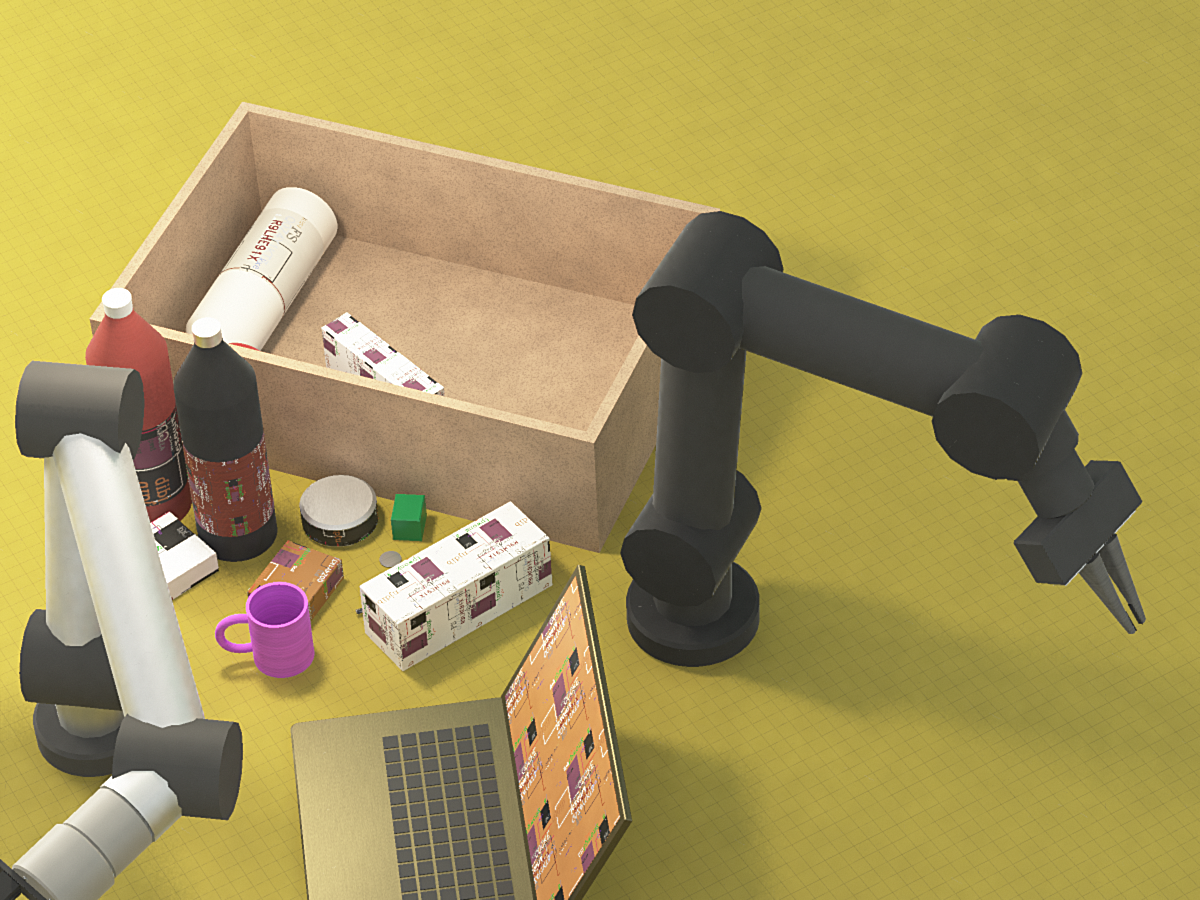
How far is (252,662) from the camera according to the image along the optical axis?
3.762 m

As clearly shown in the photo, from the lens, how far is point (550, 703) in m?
3.568

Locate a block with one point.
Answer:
(408, 517)

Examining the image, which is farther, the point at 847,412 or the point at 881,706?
the point at 847,412

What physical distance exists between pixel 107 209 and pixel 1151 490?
1.320 meters

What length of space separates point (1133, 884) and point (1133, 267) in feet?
3.026

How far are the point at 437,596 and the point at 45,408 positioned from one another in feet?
1.587

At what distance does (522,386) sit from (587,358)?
87mm

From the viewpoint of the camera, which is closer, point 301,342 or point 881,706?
point 881,706

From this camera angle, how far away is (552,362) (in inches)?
160.32

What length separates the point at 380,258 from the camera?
13.814 ft

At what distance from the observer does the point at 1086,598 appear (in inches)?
149.08

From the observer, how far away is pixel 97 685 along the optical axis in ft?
11.718

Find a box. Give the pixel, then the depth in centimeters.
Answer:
[456, 585], 372.7 centimeters

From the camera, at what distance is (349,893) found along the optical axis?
11.552 ft

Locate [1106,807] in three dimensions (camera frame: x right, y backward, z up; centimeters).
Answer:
(51.6, -358.2, -36.4)

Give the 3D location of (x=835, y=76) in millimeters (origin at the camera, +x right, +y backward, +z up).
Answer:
(297, -4430, 470)

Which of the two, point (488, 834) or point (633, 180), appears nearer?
point (488, 834)

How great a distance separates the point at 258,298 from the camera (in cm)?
405.2
